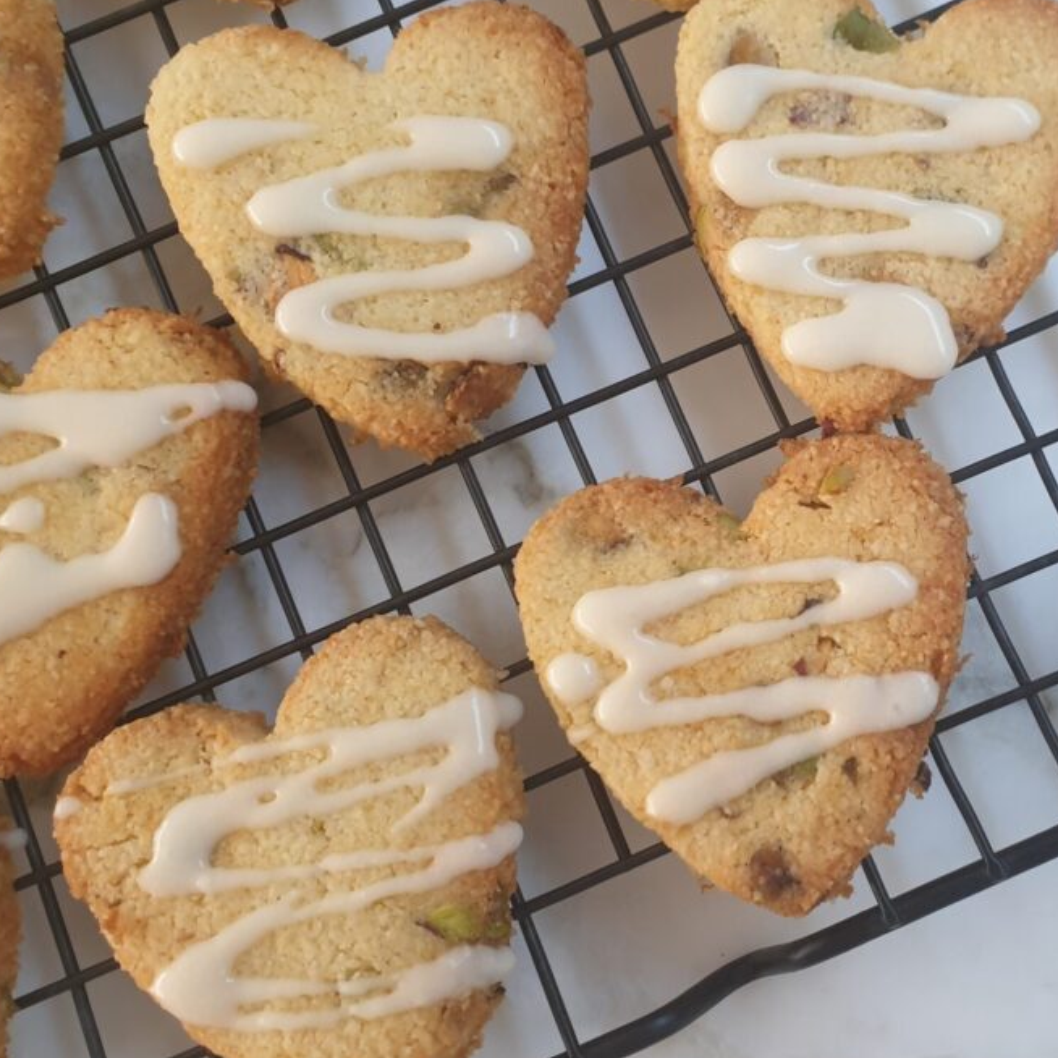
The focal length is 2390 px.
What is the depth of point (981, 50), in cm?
29.9
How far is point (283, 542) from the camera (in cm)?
31.5
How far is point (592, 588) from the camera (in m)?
0.291
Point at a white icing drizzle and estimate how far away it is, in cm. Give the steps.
Position in the image: (311, 799)
Endpoints: (152, 992), (520, 717)
Apparent span = sqrt((520 - 152)^2 + (992 - 717)^2) = 459 px
True span: about 5.5 cm
Distance from the camera = focal length * true span / apparent span = 2390 * 5.5 / 459 = 28.6 cm
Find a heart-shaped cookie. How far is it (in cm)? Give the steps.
Position in the image: (756, 655)
Endpoints: (636, 814), (918, 447)
Apparent span = sqrt((918 - 636)^2 + (814 - 447)^2) = 463 px
True span: about 5.6 cm
Distance from the camera = focal length * true span / apparent span = 2390 * 5.6 / 463 = 28.9 cm
